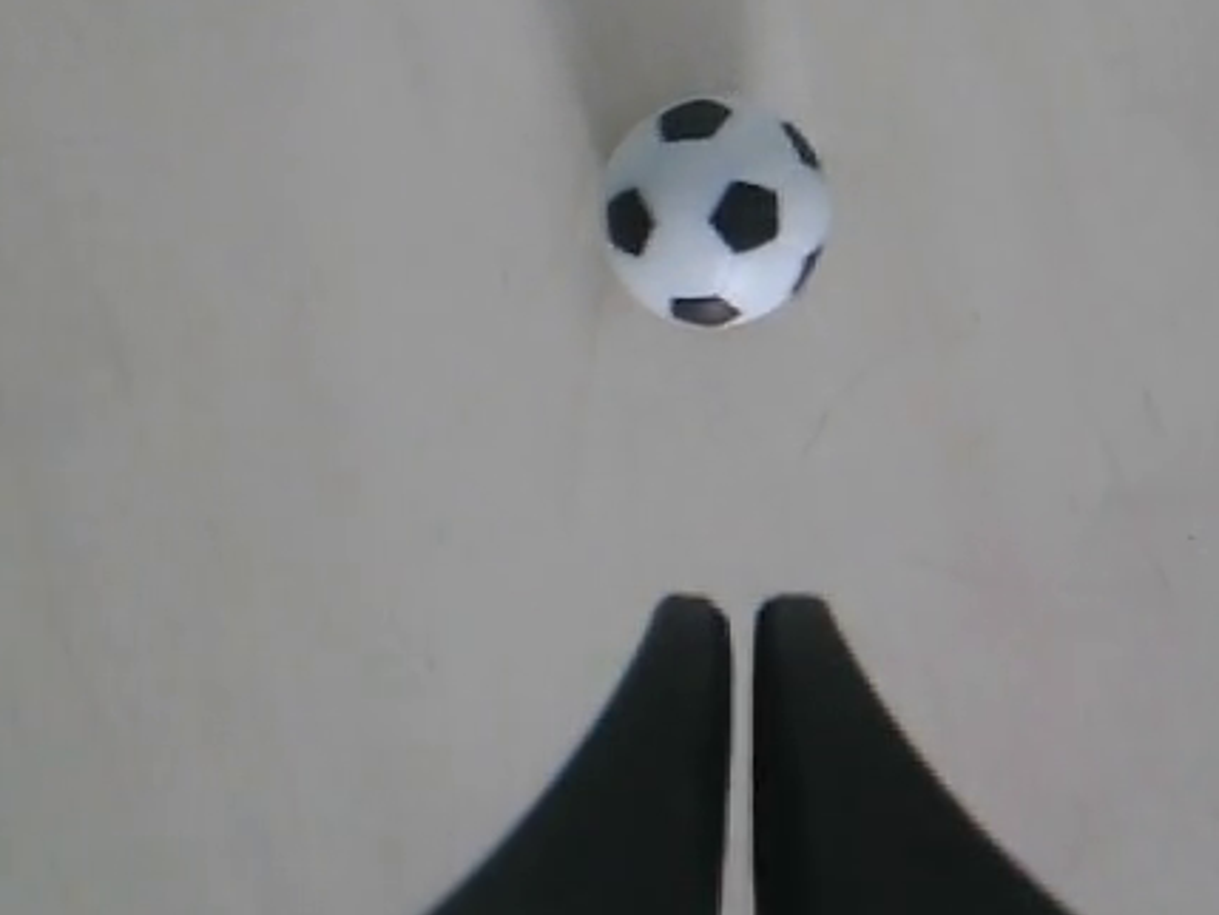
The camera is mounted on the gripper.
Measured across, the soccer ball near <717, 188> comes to 3.2 centimeters.
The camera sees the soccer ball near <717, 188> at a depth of 19.7 centimeters.
